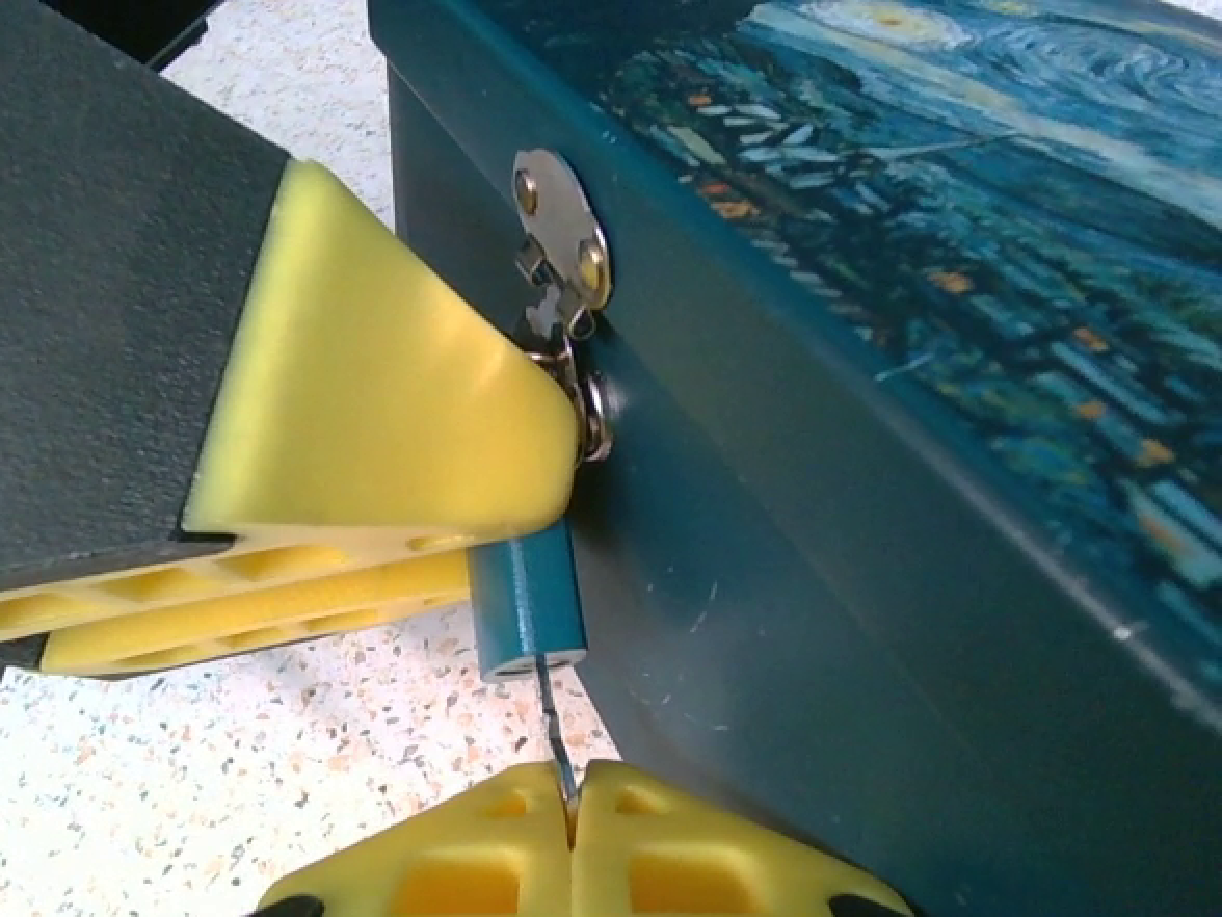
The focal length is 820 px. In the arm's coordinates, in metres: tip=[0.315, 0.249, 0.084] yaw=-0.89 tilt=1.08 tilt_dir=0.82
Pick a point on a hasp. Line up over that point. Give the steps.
Hasp: at (564, 233)
Going straight down, the gripper lands at: (676, 904)
Offset right in the image ≈ 0.011 m (measured in the arm's xy plane; from this camera angle, the point appears left of the landing spot)
Offset up in the image ≈ 0.048 m
Image right, in the arm's axes = (cos(yaw), sin(yaw)) = (cos(-0.89), sin(-0.89)) = (0.629, -0.777)
Image up, in the arm's axes = (-sin(yaw), cos(yaw)) = (0.777, 0.629)
Move = offset right * image right + offset up * image up = 0.011 * (0.629, -0.777) + 0.048 * (0.777, 0.629) = (0.044, 0.022) m
New position = tip + move = (0.315, 0.249) + (0.044, 0.022) = (0.359, 0.271) m
Length of the move = sqrt(0.044^2 + 0.022^2) = 0.049 m
Lined up already (within 0.02 m)? 0.049 >= 0.02, so no
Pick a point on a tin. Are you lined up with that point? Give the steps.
Tin: at (888, 412)
Going straight down, the gripper lands at: (676, 904)
Offset right in the image ≈ 0.034 m
Offset up in the image ≈ 0.011 m
Image right, in the arm's axes = (cos(yaw), sin(yaw)) = (cos(-0.89), sin(-0.89)) = (0.629, -0.777)
Image up, in the arm's axes = (-sin(yaw), cos(yaw)) = (0.777, 0.629)
Move = offset right * image right + offset up * image up = 0.034 * (0.629, -0.777) + 0.011 * (0.777, 0.629) = (0.030, -0.019) m
New position = tip + move = (0.315, 0.249) + (0.030, -0.019) = (0.345, 0.230) m
Length of the move = sqrt(0.030^2 + (-0.019)^2) = 0.036 m
Lined up (within 0.02 m)? 0.036 >= 0.02, so no
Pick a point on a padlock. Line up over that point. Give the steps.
Padlock: at (528, 606)
Going straight down, the gripper lands at: (676, 904)
Offset right in the image ≈ 0.000 m
Offset up in the image ≈ 0.016 m
Image right, in the arm's axes = (cos(yaw), sin(yaw)) = (cos(-0.89), sin(-0.89)) = (0.629, -0.777)
Image up, in the arm's axes = (-sin(yaw), cos(yaw)) = (0.777, 0.629)
Move = offset right * image right + offset up * image up = 0.000 * (0.629, -0.777) + 0.016 * (0.777, 0.629) = (0.012, 0.010) m
New position = tip + move = (0.315, 0.249) + (0.012, 0.010) = (0.327, 0.259) m
Length of the move = sqrt(0.012^2 + 0.010^2) = 0.016 m
Lined up already (within 0.02 m)? 0.016 < 0.02, so yes
